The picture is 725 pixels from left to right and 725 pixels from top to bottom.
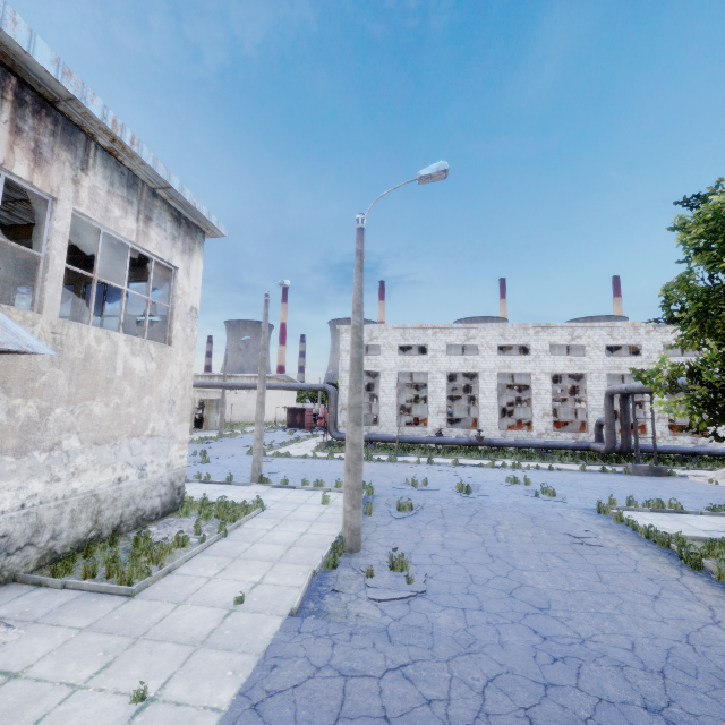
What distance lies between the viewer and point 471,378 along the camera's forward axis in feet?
163

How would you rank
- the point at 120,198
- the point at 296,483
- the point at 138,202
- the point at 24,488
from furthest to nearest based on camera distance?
the point at 296,483 > the point at 138,202 > the point at 120,198 > the point at 24,488

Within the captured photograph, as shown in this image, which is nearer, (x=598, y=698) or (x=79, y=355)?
(x=598, y=698)

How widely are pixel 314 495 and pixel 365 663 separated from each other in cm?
967

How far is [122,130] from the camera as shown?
8.98 metres

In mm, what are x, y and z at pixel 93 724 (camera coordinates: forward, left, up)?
(4090, 3035, -4083)

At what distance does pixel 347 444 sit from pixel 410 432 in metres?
24.7

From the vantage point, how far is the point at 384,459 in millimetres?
24969

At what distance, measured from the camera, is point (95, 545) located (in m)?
8.48

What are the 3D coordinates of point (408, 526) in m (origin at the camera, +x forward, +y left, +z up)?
(11.14, -1.41, -5.03)

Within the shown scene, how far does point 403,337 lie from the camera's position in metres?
34.4

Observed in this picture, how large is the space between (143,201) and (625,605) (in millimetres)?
15107

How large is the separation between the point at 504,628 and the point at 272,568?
190 inches

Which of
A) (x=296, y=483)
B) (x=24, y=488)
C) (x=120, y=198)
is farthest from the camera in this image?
(x=296, y=483)

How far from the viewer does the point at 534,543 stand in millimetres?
9992

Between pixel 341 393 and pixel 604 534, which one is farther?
pixel 341 393

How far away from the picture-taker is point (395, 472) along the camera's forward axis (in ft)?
65.6

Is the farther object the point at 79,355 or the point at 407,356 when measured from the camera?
the point at 407,356

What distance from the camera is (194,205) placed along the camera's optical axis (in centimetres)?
1184

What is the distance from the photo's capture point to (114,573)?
7.45 meters

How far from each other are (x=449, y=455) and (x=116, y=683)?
2433cm

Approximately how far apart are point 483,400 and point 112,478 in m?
28.9

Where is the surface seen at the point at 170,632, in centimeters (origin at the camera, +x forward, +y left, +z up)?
(574, 304, -428)
